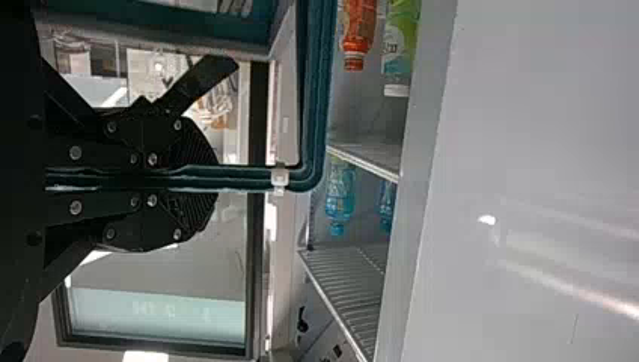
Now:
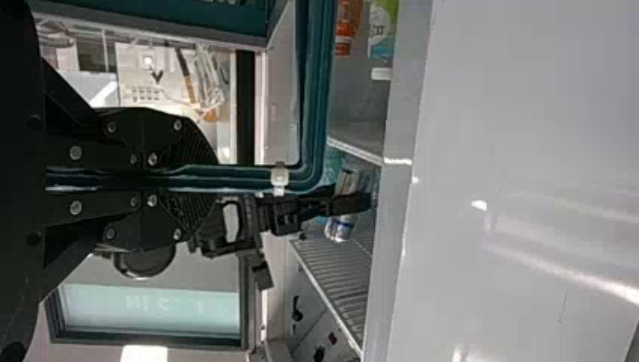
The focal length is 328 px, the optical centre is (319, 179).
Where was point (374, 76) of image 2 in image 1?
[386, 92]
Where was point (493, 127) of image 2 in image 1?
[507, 147]
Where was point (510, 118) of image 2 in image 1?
[523, 139]
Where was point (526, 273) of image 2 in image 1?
[537, 291]
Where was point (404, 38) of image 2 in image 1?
[422, 61]
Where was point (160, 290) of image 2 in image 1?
[166, 296]
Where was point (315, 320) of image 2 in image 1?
[320, 332]
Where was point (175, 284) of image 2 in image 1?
[181, 290]
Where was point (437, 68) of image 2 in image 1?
[454, 90]
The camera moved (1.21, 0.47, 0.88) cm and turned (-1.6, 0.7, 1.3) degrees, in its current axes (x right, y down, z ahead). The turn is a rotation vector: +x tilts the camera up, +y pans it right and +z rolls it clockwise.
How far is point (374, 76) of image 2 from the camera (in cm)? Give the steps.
In image 1: (386, 92)
Lens distortion: small
Corrected for the turn = (386, 92) rotated by (1.6, -0.7, -1.3) degrees = (380, 81)
Disparity in x = 380 - 374 = 6 px, too small to triangulate
Depth ≈ 51.5 cm
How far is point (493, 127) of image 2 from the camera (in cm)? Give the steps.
In image 1: (507, 147)
Lens distortion: small
Corrected for the turn = (507, 147) rotated by (1.6, -0.7, -1.3) degrees = (501, 134)
Disparity in x = 501 - 493 = 8 px, too small to triangulate
Depth ≈ 27.8 cm
